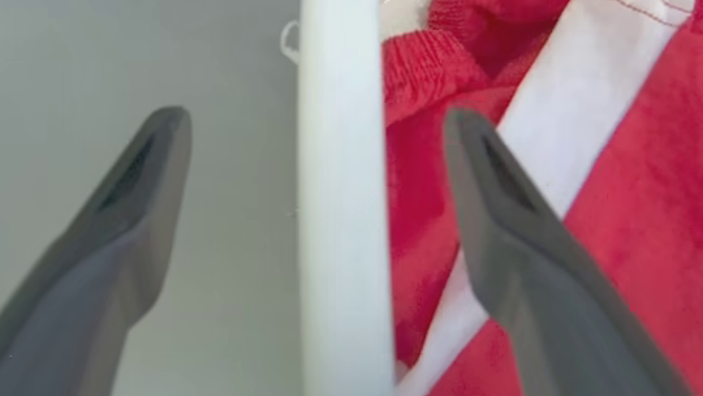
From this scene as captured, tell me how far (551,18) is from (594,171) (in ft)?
0.152

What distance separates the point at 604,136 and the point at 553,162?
0.014m

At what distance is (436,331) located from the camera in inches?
6.93

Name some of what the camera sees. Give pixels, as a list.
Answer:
- white handle bar (343,167)

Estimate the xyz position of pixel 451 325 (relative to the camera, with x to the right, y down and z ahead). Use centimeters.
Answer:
(2.5, 3.2, 17.4)

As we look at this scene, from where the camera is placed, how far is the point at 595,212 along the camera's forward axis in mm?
162

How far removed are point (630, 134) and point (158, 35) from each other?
15.1cm

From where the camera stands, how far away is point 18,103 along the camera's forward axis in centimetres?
21.2

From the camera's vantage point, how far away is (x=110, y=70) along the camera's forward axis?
0.213 m

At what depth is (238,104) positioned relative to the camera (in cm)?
21.1

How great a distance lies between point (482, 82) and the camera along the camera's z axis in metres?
0.177

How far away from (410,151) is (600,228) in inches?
1.96

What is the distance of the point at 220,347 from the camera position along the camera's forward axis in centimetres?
20.3

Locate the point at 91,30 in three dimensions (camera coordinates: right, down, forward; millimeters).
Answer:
(-92, -59, 214)

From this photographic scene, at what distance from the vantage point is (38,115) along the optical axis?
212 millimetres
